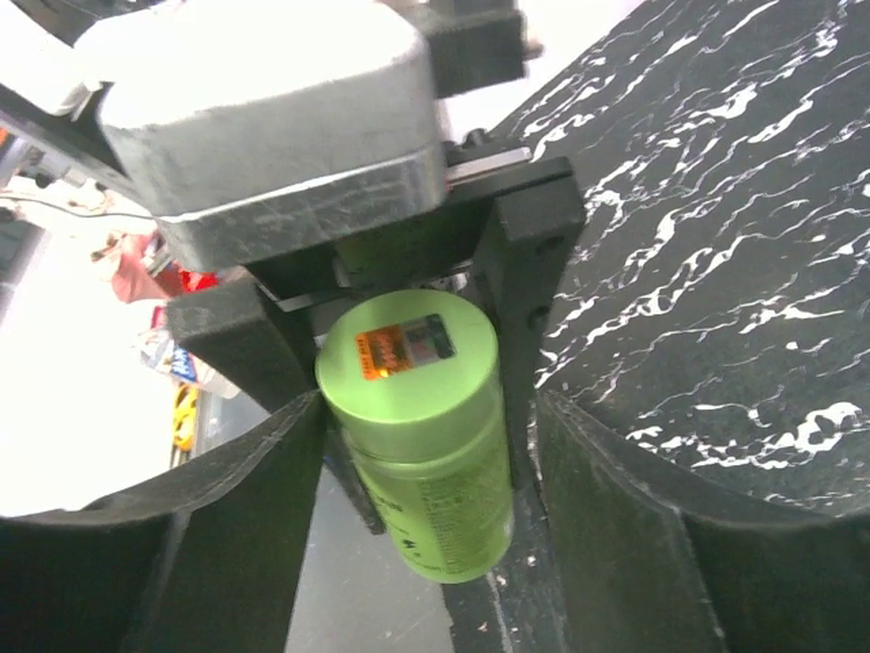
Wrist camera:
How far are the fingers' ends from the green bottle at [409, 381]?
approx. 1.6 centimetres
